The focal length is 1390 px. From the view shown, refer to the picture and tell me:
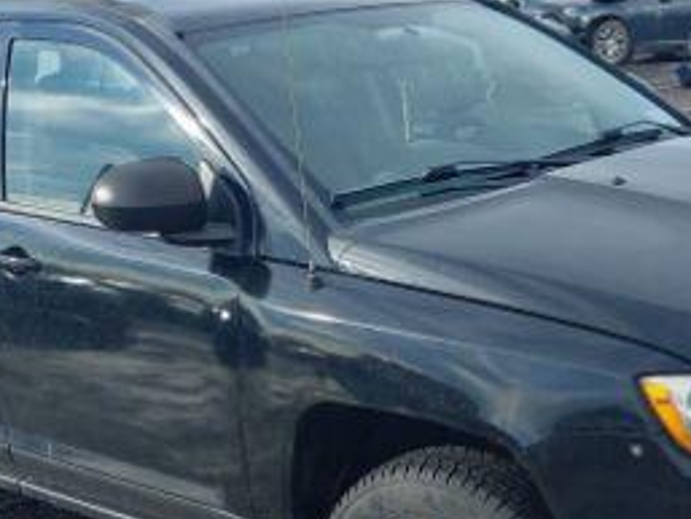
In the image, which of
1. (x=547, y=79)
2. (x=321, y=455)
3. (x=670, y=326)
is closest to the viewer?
(x=670, y=326)

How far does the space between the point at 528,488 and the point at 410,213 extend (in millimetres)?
796

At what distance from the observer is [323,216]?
11.2ft

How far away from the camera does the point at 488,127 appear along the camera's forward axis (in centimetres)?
405

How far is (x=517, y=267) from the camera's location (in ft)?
10.1

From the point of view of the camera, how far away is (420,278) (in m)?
3.15

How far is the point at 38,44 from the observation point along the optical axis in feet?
13.8

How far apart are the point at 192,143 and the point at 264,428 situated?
775 millimetres

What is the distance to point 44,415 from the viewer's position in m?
4.17

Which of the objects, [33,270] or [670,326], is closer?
[670,326]

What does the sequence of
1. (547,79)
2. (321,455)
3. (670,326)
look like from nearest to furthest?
(670,326) → (321,455) → (547,79)

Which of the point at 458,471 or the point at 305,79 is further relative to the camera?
the point at 305,79

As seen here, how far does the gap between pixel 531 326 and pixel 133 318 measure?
49.3 inches

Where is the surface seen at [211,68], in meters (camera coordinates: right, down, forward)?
(-0.35, -0.50, 3.77)

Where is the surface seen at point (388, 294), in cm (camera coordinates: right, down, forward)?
(10, 8, 320)

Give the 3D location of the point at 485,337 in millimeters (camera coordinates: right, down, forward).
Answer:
(302, 169, 2995)

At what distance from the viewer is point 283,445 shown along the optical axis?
3445mm

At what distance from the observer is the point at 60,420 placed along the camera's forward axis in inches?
162

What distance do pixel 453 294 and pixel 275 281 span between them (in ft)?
1.74

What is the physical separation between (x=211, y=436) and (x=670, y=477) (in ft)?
4.40

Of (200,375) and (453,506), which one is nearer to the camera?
(453,506)

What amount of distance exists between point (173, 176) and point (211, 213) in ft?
0.46

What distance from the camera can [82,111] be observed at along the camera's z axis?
13.3ft
